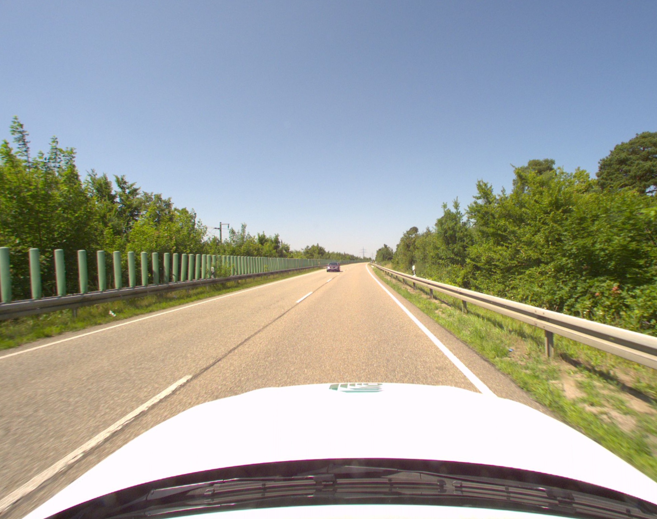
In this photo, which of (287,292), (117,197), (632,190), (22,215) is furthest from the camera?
(117,197)

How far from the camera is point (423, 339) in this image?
20.3 ft

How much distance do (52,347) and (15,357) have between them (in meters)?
0.68

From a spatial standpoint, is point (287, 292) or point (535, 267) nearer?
point (535, 267)

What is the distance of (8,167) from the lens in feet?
38.4

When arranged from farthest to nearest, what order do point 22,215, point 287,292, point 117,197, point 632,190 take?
point 117,197, point 287,292, point 22,215, point 632,190

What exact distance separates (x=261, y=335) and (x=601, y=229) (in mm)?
8747

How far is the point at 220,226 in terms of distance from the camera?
58302 millimetres

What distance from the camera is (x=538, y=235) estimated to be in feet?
35.9

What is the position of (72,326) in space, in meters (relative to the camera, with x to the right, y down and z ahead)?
(-5.99, 1.57, 8.21)

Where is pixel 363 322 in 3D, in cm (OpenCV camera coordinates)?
(87, 152, 792)

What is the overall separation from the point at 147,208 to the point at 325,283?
13.0 m

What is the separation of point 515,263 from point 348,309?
716cm

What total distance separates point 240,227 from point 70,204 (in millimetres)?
22075

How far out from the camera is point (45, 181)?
15145 millimetres

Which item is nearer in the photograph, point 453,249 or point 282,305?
point 282,305

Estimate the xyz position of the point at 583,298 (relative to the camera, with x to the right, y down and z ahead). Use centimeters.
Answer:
(668, 100, 812)

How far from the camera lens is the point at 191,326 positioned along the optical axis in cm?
811

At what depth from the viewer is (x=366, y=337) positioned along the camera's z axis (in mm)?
6429

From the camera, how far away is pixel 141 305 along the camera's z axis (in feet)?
37.5

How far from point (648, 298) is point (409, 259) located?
3484cm

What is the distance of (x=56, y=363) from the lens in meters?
5.47

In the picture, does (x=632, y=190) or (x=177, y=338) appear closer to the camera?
(x=177, y=338)
